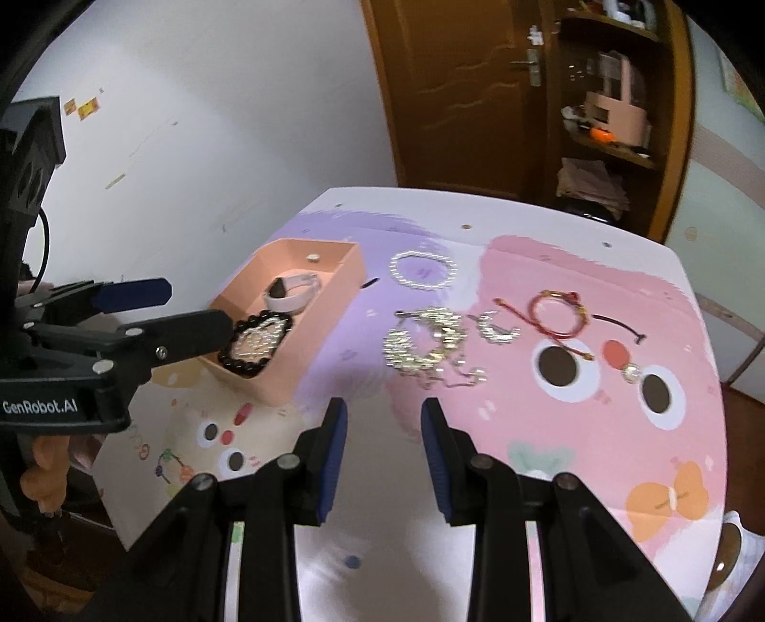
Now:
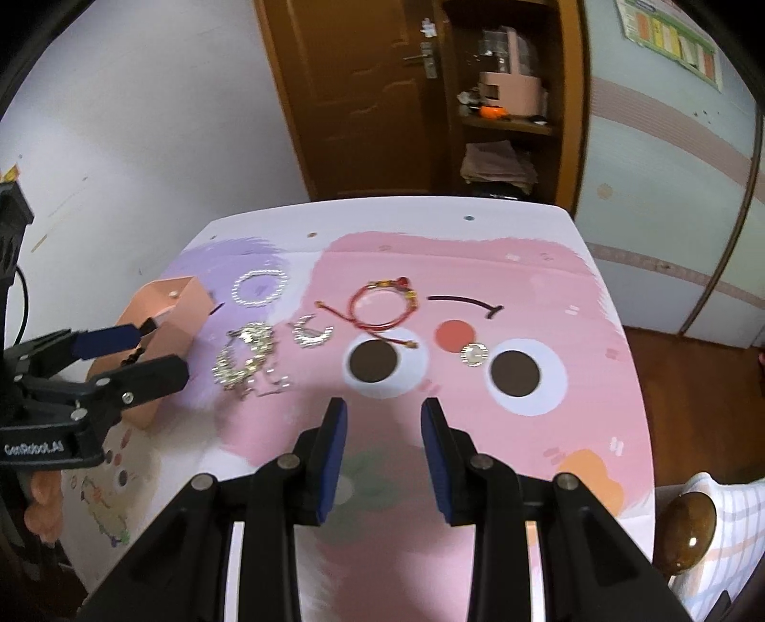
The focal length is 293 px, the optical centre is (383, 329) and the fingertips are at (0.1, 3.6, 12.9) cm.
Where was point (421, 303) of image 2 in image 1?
[589, 320]
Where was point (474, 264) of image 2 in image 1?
[620, 292]
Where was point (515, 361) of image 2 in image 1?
[656, 384]
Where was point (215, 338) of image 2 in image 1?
[377, 315]
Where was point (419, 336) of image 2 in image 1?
[591, 350]
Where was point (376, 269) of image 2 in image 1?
[542, 277]
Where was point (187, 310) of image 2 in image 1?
[344, 279]
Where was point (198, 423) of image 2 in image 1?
[366, 408]
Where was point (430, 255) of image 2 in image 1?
[583, 274]
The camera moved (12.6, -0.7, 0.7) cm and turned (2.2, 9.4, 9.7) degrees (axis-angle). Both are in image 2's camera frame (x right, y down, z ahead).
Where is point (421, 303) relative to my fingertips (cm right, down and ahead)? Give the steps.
Same point in image 1: (589, 320)
Lens distortion: too large to triangulate
Depth by eye ≈ 26.6 cm
Right of the camera = (x - centre x) · depth / focal length = (421 - 383) · 26.6 / 293 = 3.4 cm
Down from the camera = (y - centre y) · depth / focal length = (303 - 329) · 26.6 / 293 = -2.4 cm
Offset = (right, down, depth) - fingertips = (3.4, -2.4, 26.6) - (0.1, 3.6, 12.9) = (3.3, -6.0, 13.7) cm
Between the fingers? no
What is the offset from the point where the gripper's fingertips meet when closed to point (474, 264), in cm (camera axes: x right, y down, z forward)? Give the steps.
Same point in image 1: (620, 292)
Lens distortion: too large to triangulate
Depth by eye ≈ 29.3 cm
Right of the camera ≈ 9.6 cm
Down from the camera ≈ -6.8 cm
Offset = (right, down, depth) - fingertips = (9.6, -6.8, 29.3) - (0.1, 3.6, 12.9) = (9.5, -10.4, 16.4) cm
Between the fingers? no
